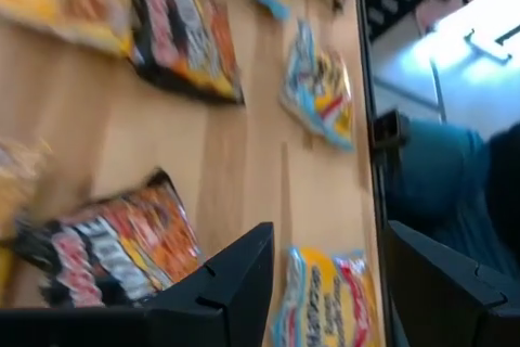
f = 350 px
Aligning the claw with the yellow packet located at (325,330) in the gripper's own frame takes 18 millimetres to the right and 200 millimetres down.
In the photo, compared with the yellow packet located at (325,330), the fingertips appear higher.
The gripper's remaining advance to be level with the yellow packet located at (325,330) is 172 millimetres.
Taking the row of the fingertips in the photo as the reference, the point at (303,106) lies above it.
